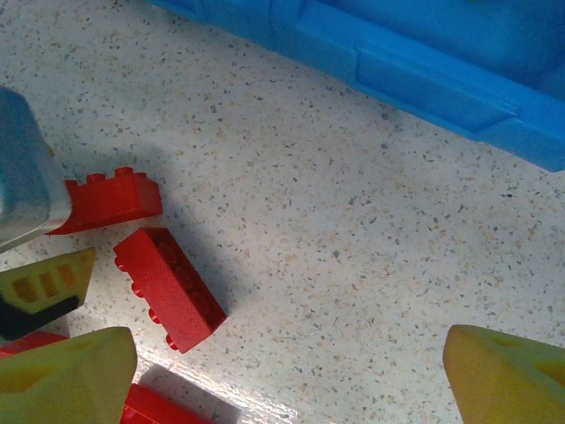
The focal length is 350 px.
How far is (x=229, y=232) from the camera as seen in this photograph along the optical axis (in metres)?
0.201

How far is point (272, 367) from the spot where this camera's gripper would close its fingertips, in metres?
0.114

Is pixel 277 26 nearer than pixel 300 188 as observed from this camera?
Yes

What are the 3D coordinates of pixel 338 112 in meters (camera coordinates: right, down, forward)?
(0.032, -0.060, 0.201)

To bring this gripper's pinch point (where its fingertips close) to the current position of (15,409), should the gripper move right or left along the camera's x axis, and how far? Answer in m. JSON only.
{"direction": "left", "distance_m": 0.045}

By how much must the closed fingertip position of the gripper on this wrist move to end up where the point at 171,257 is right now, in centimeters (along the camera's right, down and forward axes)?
(-6.2, -1.2, 9.3)

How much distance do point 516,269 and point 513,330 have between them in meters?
0.033

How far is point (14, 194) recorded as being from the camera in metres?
0.088

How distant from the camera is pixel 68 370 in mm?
67

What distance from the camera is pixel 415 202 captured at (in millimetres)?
195

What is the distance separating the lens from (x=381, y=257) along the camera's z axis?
0.195 metres

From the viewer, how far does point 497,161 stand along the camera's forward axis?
194 millimetres

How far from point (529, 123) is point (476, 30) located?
8.6 centimetres

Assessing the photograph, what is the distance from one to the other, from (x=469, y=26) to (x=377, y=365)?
7.82 inches

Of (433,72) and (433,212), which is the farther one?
(433,212)

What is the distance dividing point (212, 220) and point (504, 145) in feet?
0.515

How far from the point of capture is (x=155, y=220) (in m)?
0.204

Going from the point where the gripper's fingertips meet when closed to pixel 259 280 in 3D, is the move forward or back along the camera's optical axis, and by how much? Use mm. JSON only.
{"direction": "forward", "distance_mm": 105}

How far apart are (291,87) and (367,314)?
138 millimetres

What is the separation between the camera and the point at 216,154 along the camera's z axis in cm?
20.4

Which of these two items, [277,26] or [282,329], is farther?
[282,329]

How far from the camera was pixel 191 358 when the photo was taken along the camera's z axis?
198mm

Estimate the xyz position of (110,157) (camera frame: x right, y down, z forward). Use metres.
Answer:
(-0.105, -0.035, 0.208)

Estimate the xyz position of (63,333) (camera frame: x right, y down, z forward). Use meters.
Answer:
(-0.132, 0.070, 0.204)

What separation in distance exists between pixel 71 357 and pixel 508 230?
0.209m
